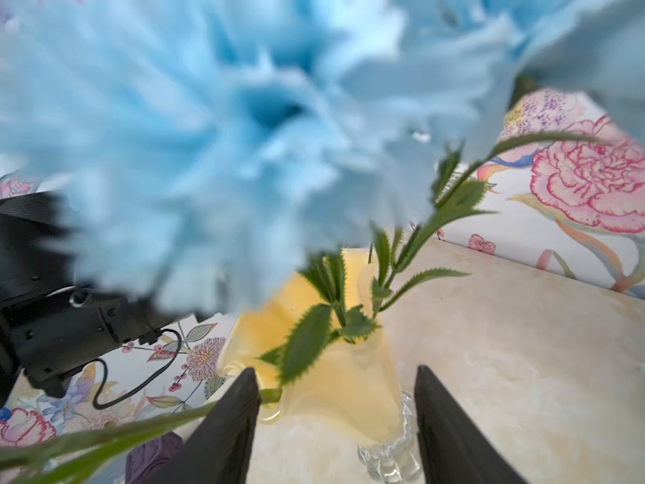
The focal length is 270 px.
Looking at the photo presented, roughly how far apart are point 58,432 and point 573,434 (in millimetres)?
718

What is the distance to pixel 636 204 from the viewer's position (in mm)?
249

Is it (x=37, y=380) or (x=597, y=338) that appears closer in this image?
(x=37, y=380)

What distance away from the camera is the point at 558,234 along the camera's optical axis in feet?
1.077

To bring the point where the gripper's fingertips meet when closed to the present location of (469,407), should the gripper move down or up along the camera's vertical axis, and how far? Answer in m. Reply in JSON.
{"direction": "down", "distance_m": 0.129}

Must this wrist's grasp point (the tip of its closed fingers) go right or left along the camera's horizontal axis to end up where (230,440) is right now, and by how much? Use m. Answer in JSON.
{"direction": "left", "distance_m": 0.031}

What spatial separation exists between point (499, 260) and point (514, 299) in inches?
3.00

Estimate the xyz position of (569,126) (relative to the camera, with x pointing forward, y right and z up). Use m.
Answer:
(0.253, 0.245, 0.106)

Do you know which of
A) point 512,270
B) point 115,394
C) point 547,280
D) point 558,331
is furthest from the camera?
point 115,394

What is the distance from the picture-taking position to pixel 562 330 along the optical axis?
0.312 metres

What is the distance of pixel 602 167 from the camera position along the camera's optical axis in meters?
0.252

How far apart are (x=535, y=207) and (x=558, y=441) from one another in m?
0.236

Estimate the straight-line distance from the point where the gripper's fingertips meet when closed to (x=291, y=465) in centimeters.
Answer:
35.5

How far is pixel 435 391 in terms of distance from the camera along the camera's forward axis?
0.085 meters

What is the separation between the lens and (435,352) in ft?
1.220

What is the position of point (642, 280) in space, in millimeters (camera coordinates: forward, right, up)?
(287, 358, -40)

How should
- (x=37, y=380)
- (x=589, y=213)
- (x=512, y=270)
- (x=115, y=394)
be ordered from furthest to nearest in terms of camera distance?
(x=115, y=394) > (x=512, y=270) > (x=589, y=213) > (x=37, y=380)

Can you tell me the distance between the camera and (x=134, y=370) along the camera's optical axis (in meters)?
0.520

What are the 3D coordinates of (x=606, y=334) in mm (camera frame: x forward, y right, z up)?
(288, 314, -96)

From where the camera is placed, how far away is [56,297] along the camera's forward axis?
0.645ft

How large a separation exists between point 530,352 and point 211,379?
567 millimetres

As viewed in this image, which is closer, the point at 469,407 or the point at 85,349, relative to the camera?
the point at 85,349

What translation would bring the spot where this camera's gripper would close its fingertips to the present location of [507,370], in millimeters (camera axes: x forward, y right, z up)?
(216, 212, -93)

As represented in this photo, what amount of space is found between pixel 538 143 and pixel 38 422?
0.802 meters

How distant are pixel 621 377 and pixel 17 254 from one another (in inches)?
19.97

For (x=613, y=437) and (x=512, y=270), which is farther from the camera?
(x=512, y=270)

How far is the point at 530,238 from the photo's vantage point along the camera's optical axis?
1.192 feet
